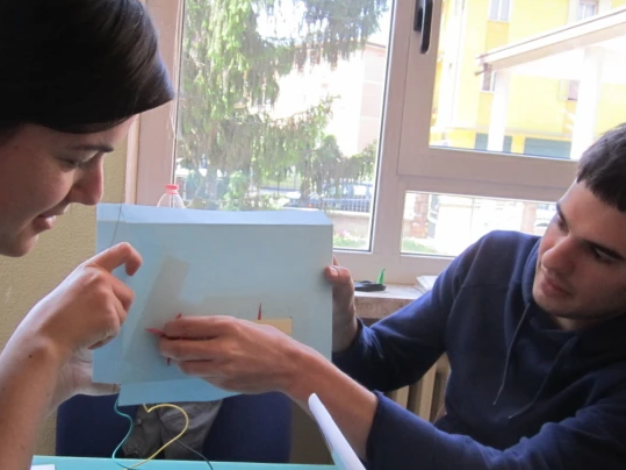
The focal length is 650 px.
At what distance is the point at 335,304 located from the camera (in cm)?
112

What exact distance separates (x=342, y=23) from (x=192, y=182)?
60 centimetres

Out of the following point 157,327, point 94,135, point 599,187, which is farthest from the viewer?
point 599,187

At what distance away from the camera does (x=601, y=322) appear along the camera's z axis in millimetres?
1074

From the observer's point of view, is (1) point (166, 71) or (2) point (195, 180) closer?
(1) point (166, 71)

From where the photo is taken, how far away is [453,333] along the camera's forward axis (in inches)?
50.5

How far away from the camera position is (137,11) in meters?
0.70

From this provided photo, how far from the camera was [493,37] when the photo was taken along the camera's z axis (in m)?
1.84

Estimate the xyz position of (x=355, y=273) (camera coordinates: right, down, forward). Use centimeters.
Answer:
(13, 11, 190)

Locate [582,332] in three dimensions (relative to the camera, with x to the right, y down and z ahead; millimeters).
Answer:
(445, 160, 1074)

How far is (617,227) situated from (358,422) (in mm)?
518

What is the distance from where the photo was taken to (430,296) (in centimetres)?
135

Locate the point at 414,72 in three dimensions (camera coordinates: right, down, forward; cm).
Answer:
(28, -45, 182)

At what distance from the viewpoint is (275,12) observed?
1744 mm

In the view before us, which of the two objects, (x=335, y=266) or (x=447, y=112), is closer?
(x=335, y=266)

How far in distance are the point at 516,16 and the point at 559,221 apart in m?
0.96

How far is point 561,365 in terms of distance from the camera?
1.08 meters

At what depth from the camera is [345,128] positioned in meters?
1.83

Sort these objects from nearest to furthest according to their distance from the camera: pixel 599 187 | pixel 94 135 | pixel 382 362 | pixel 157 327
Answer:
pixel 94 135 < pixel 157 327 < pixel 599 187 < pixel 382 362

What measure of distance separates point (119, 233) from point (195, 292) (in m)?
0.13

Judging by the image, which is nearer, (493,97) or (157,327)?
(157,327)

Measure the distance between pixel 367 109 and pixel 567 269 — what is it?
2.98 ft

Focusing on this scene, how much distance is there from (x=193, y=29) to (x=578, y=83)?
1.12 meters
